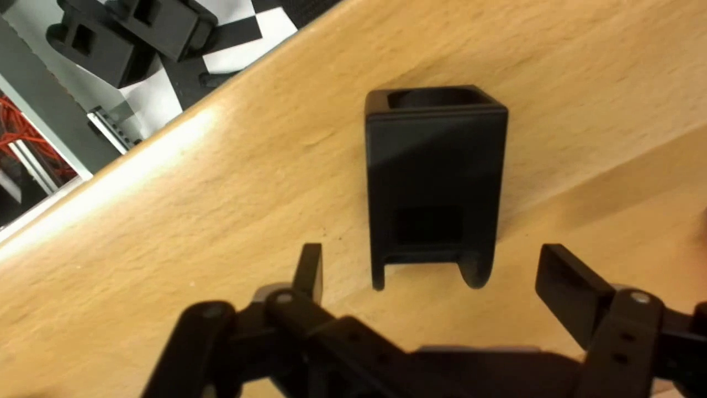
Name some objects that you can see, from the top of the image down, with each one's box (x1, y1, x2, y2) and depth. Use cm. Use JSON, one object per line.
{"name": "black plastic holder", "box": [46, 0, 155, 88], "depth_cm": 35.1}
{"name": "black plastic holder", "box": [365, 86, 508, 290], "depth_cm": 13.1}
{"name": "red wire", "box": [0, 96, 76, 178], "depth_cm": 43.5}

